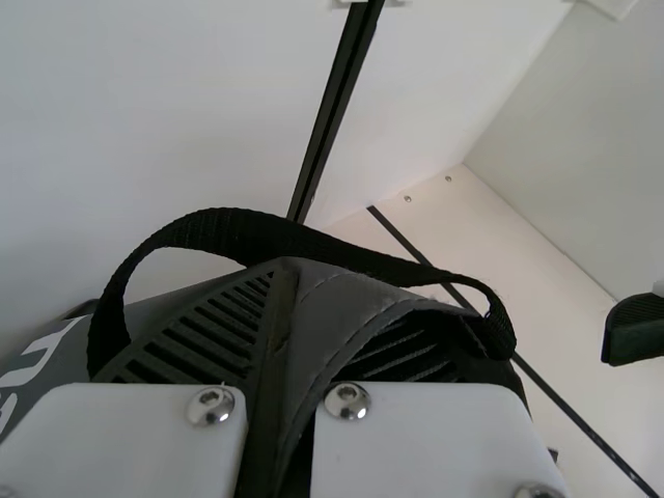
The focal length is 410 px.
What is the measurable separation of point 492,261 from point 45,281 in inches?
25.49

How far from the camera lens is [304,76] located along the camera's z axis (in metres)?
0.359

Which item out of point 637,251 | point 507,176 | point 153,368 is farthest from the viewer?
point 507,176

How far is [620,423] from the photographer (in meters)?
0.582

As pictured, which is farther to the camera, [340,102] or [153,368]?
[340,102]

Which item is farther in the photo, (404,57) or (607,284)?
(607,284)

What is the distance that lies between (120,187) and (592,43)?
72.9cm

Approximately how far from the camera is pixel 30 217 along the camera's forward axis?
28.0 centimetres

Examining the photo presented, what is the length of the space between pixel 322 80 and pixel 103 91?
195 mm

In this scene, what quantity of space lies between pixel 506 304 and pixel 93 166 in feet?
2.010

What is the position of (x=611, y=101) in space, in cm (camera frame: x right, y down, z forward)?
(45.7, -23.1, 65.4)

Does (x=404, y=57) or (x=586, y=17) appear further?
(x=586, y=17)

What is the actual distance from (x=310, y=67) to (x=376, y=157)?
0.240 m

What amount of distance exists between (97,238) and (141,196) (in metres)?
0.051

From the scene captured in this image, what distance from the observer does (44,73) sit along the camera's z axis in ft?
0.724

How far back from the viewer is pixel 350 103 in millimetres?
439

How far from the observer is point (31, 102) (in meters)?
0.227

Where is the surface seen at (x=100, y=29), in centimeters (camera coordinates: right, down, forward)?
(-12.9, -11.8, 22.3)

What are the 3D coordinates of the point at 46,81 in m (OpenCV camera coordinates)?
(-0.160, -0.090, 0.224)

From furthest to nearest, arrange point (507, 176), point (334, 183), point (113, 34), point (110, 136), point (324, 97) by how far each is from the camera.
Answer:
point (507, 176) > point (334, 183) > point (324, 97) > point (110, 136) > point (113, 34)

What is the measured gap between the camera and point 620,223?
70.6 centimetres

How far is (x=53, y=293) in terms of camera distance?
0.348 metres

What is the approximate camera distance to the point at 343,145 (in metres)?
0.497
